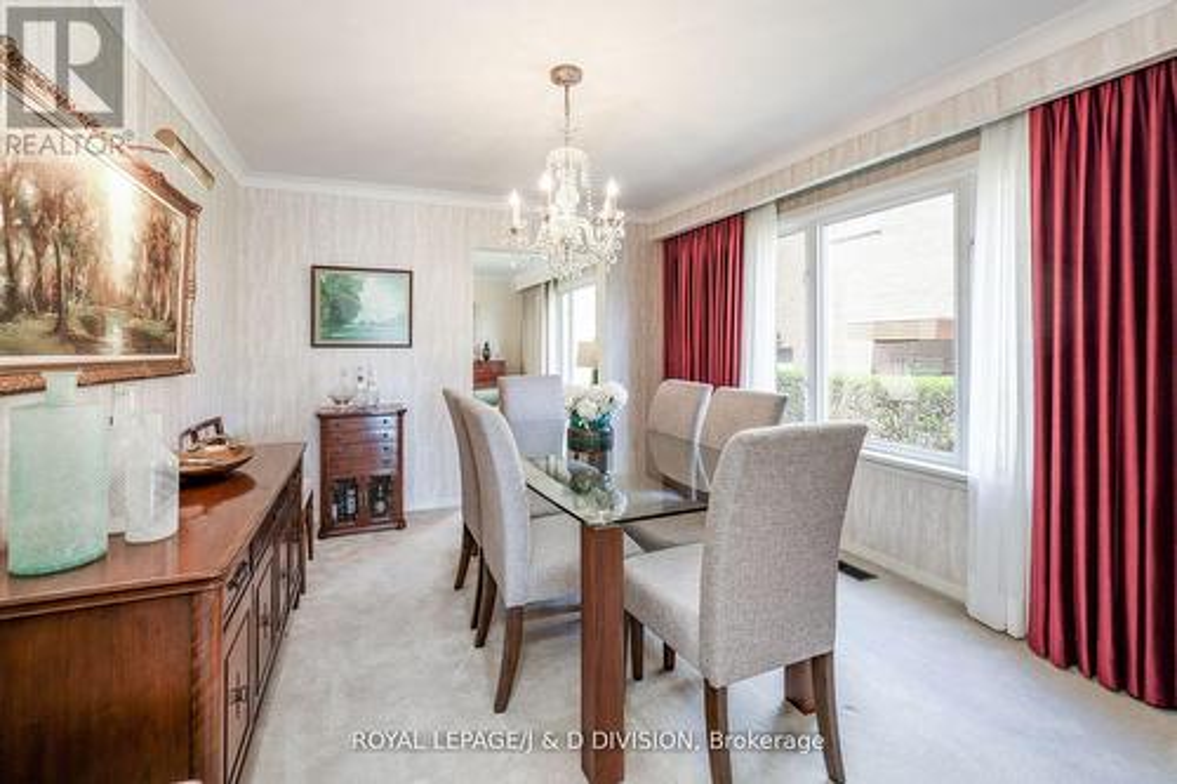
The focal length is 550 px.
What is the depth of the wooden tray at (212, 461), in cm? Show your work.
Edge pixels: (178, 466), (254, 454)
Actual size ≈ 28.0 cm
Size in pixels = √((254 - 178)² + (466 - 454)²) = 77 px
Depth = focal length × actual size / size in pixels = 550 × 28.0 / 77 = 200.0 cm
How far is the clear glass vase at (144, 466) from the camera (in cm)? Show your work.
Edge pixels: (131, 390), (131, 543)
Actual size ≈ 38.2 cm
Size in pixels = 543 - 390 = 153 px
Depth = focal length × actual size / size in pixels = 550 × 38.2 / 153 = 137.3 cm
